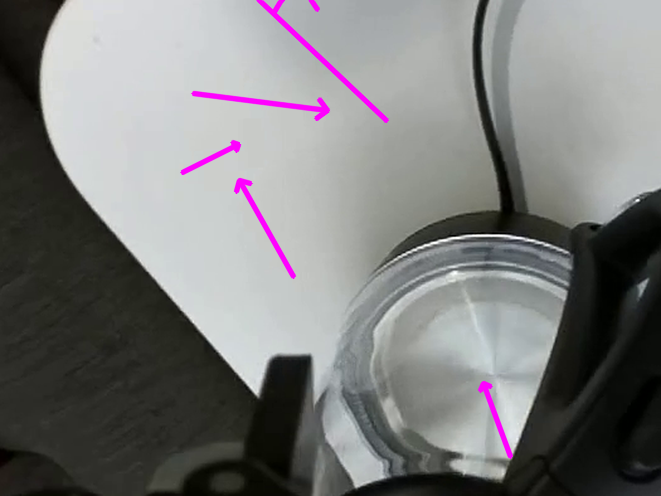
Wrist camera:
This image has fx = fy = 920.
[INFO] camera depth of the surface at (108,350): 990 mm
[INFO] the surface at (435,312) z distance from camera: 435 mm
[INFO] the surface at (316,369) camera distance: 523 mm
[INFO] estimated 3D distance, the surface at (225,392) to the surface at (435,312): 635 mm
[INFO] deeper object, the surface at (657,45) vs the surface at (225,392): The surface at (225,392)
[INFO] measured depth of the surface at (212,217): 496 mm
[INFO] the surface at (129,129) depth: 485 mm
